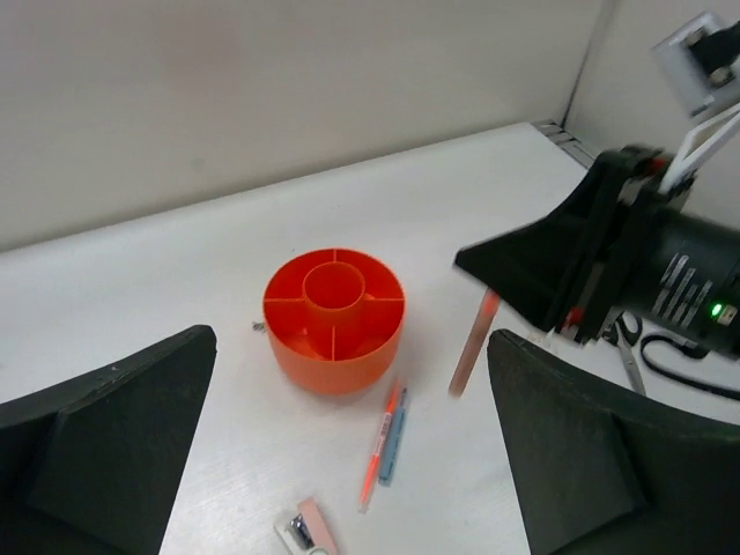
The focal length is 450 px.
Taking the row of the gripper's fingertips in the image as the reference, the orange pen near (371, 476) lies below it.
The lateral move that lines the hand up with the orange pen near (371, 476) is 1.1cm right.
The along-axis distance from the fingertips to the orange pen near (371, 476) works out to 5.5cm.
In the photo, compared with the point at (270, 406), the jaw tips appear higher.
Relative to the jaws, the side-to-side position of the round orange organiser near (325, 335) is 3.7cm left.
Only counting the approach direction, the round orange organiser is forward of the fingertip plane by 17.3cm.
